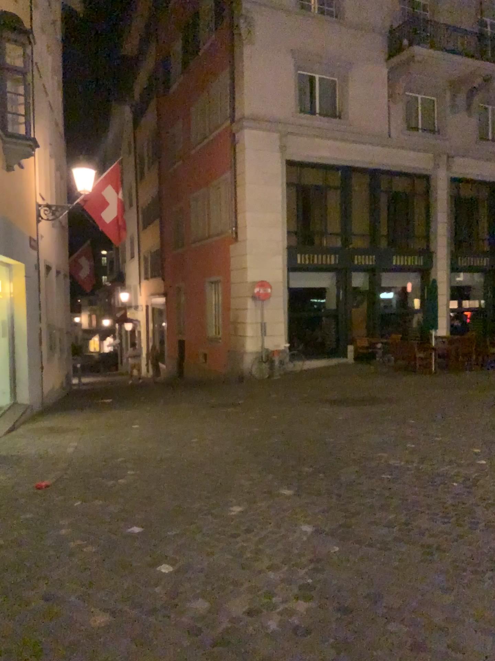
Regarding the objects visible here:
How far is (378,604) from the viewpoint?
283 centimetres

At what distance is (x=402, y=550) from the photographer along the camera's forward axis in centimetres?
343

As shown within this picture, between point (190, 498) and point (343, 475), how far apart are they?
4.63ft

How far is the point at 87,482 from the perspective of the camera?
4922 mm

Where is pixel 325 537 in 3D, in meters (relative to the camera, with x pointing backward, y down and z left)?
(-3.65, 1.41, -0.52)

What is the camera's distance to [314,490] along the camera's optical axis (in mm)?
4594

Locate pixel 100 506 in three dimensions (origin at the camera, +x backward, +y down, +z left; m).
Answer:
(-4.32, 1.43, 1.14)

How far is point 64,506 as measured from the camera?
14.2 feet

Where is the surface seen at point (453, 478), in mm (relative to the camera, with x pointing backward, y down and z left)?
(-4789, 1340, -1801)

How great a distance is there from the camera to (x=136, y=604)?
288 cm

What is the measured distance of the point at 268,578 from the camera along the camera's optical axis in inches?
123

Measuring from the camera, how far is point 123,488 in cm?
477

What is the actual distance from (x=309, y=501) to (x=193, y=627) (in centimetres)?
185

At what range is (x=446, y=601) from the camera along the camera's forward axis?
9.28ft
